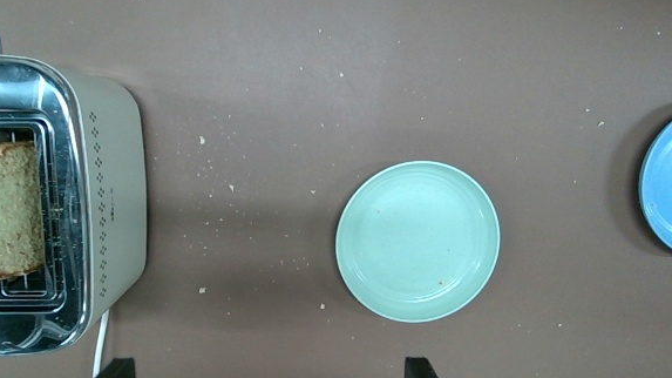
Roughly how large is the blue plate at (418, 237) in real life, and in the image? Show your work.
Real size: about 19.9 cm
Edge pixels: (343, 279), (491, 205)
Size in pixels = sqrt((491 - 343)^2 + (279 - 205)^2) = 165 px
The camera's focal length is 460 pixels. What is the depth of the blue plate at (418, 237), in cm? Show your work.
Depth = focal length * real size / size in pixels = 460 * 19.9 / 165 = 55.5 cm
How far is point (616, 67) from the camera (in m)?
0.54
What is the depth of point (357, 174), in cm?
55.2
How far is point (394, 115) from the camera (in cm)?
54.3
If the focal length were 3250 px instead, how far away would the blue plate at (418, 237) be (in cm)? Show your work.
Depth = focal length * real size / size in pixels = 3250 * 19.9 / 165 = 392.0 cm
